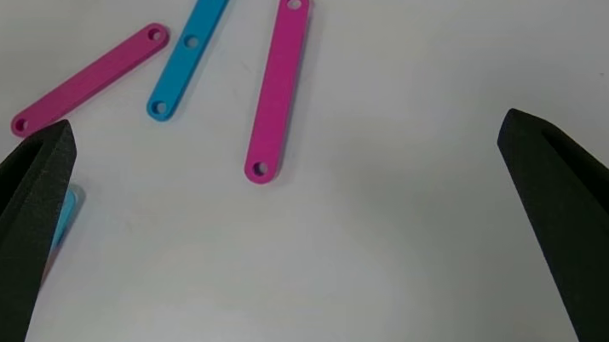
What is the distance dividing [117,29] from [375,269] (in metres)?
0.244

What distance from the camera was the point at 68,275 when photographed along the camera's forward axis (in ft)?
1.162

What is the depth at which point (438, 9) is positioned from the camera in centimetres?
37.7

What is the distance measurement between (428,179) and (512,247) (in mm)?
63

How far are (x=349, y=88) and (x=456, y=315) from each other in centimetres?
15.4

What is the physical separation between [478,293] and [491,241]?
0.032 m

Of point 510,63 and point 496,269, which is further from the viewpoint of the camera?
point 510,63

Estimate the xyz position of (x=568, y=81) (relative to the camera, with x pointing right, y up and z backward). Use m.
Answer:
(0.164, 0.057, -0.363)

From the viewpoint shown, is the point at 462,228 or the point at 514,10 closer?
the point at 462,228

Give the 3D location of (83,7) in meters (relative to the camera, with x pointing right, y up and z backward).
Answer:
(-0.163, 0.121, -0.391)

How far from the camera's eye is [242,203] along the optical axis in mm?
358

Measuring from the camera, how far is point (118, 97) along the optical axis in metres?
0.377

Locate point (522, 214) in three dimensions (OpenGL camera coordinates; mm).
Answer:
(130, -26, -350)

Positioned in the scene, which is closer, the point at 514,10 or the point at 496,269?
the point at 496,269

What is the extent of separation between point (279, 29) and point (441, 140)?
0.127 metres

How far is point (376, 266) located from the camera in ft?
1.138

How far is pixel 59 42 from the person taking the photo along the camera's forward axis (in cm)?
38.7

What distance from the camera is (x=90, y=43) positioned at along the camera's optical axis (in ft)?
1.264

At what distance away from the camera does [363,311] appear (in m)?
0.342

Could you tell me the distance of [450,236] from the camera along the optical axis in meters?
0.349

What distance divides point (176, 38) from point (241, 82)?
0.059 metres
